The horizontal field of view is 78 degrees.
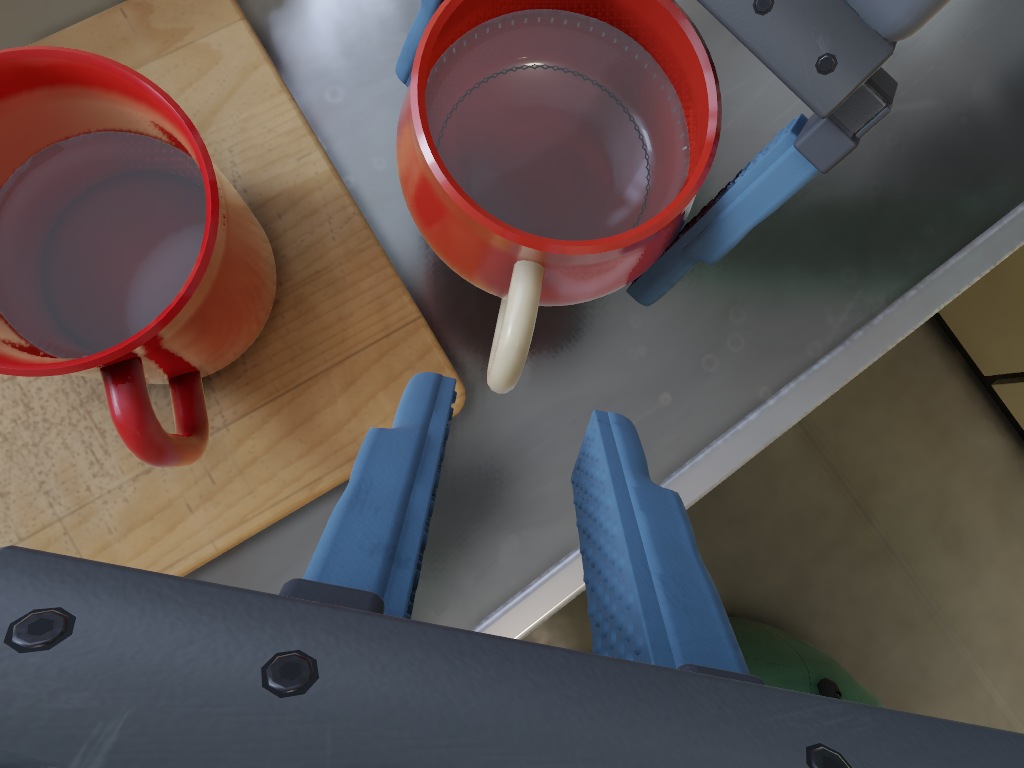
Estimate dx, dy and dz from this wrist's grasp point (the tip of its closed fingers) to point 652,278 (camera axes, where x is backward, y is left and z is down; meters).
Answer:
(-0.069, -0.048, -0.047)

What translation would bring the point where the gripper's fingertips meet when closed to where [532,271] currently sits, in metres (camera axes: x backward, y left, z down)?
(-0.037, -0.005, -0.044)

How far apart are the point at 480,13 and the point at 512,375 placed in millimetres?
116

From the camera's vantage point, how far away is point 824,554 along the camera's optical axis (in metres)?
1.171

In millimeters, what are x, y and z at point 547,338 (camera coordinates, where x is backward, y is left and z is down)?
(-332, -19, -24)

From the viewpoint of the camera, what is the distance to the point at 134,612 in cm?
5.7

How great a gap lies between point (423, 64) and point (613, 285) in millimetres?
89

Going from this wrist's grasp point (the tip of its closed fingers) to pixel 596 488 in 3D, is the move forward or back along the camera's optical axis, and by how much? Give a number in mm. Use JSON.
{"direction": "back", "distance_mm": 24}

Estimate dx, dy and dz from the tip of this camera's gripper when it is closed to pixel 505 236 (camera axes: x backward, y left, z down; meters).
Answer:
(-0.027, 0.003, -0.052)

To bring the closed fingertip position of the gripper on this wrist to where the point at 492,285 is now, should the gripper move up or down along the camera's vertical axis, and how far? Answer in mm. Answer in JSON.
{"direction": "up", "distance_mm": 43}

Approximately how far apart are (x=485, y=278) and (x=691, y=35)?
0.095 m

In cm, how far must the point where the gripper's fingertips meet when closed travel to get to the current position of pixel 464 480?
17.5

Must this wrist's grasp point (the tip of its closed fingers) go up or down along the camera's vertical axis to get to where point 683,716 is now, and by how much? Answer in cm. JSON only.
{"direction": "down", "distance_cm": 2.1}

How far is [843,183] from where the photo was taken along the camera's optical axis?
357mm

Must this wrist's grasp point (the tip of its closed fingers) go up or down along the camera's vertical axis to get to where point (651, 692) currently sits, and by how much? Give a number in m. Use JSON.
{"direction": "down", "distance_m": 0.019}

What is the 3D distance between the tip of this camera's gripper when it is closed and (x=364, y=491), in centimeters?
5.8

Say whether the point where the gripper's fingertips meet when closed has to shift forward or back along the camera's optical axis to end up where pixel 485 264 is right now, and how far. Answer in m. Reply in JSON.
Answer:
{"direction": "forward", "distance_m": 0.048}

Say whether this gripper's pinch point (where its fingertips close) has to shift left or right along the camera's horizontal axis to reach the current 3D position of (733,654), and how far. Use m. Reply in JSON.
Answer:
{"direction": "right", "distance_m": 0.030}

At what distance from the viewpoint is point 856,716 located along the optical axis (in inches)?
2.59

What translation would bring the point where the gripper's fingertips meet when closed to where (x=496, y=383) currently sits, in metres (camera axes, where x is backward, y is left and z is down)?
(-0.043, 0.006, -0.011)
